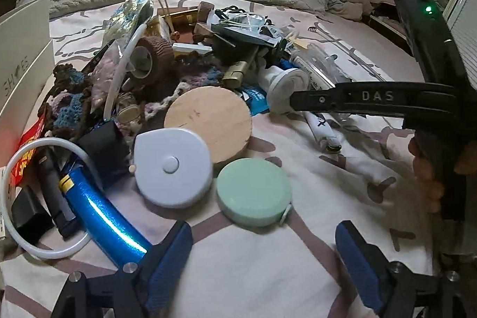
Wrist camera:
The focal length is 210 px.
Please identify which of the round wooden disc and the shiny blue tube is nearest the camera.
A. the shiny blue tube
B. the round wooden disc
A. the shiny blue tube
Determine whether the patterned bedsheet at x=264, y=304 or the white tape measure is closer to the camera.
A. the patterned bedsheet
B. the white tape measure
A. the patterned bedsheet
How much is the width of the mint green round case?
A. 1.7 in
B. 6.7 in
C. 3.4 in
A. 1.7 in
